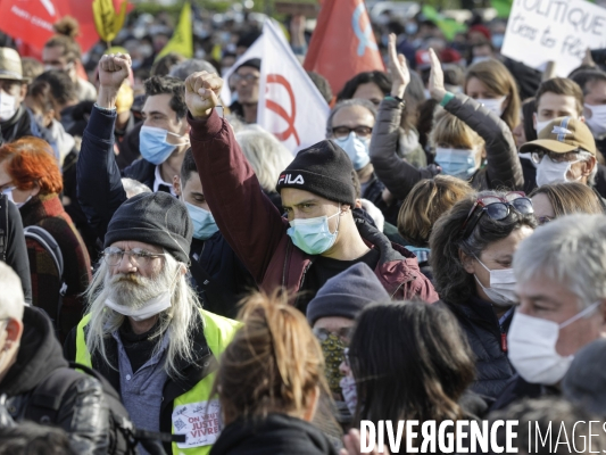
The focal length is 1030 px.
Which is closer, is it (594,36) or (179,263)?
(179,263)

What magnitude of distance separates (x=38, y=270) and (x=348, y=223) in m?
1.68

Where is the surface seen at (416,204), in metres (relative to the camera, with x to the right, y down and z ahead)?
(0.57, -0.12, 5.17)

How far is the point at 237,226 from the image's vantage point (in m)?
4.49

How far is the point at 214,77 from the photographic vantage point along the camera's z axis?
430 centimetres

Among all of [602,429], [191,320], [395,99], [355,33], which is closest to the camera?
[602,429]

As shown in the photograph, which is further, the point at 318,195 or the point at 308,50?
the point at 308,50

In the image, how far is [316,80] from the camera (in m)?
8.23

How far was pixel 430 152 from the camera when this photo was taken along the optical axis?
779 cm

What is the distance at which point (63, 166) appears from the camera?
7724 millimetres

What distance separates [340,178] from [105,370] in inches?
52.7

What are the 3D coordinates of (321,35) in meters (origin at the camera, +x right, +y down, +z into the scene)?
(0.16, -1.73, 9.32)

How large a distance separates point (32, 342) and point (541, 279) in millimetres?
1537

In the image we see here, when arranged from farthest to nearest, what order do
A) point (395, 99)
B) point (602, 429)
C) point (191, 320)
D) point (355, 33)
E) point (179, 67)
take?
point (355, 33), point (179, 67), point (395, 99), point (191, 320), point (602, 429)

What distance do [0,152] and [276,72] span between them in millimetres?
2533

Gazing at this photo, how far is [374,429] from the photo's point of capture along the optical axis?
9.88 ft

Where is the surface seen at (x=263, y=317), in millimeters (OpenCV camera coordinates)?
(-109, 249, 2833)

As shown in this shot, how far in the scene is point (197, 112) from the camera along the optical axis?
4.33m

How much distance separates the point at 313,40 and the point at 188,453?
6.13 m

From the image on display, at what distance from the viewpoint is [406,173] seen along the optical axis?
621 cm

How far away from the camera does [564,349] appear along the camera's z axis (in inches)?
118

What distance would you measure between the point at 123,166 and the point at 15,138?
38.6 inches
